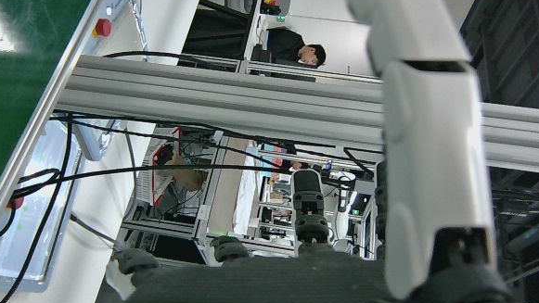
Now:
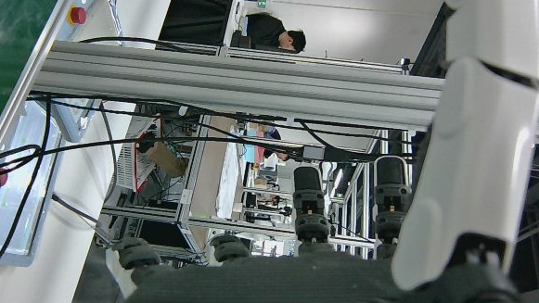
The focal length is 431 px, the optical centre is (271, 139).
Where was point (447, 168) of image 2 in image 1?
moved
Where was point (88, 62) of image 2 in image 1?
[115, 78]
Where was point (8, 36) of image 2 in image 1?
[35, 49]
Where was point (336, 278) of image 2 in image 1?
on the gripper
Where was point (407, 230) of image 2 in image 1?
on the gripper
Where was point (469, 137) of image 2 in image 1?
moved
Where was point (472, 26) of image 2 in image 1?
moved
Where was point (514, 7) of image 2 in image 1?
moved
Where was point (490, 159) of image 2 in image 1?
moved
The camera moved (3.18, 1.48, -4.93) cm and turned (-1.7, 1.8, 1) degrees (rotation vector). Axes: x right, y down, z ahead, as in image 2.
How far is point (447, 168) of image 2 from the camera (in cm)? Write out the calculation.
Same point in image 1: it moved, so can't triangulate
Depth by eye ≈ 7.7 cm
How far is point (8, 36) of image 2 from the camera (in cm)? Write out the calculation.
Same point in image 1: (35, 49)
Lens distortion: small
With the camera's turn undone = (35, 49) rotated by (1.7, -1.8, -1) degrees = (14, 38)
Disparity in x = 14 − 8 = 6 px, too small to triangulate
Depth by eye ≈ 32.6 cm
